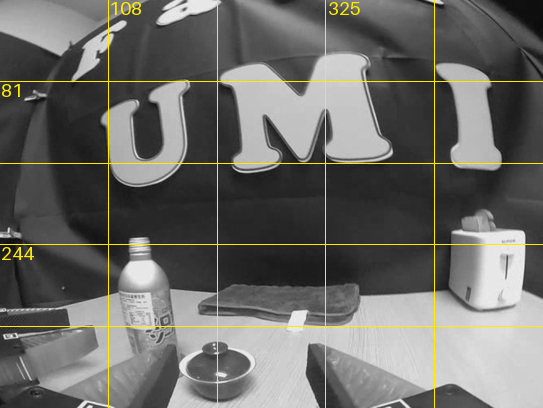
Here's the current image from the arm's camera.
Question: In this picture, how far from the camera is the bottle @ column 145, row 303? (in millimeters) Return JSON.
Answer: {"answer_mm": 239}

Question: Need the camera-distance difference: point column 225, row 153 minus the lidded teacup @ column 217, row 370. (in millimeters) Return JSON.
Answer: {"answer_mm": 410}

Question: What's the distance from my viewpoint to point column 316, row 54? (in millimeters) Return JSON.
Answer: {"answer_mm": 521}

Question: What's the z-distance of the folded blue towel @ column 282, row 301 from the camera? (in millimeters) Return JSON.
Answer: {"answer_mm": 514}

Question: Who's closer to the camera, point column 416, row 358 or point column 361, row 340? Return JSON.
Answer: {"answer": "point column 416, row 358"}

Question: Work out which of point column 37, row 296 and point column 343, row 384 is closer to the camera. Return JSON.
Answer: {"answer": "point column 343, row 384"}

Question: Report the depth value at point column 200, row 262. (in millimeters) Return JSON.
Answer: {"answer_mm": 671}

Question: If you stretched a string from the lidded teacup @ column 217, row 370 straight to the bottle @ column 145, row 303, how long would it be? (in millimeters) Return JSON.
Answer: {"answer_mm": 113}

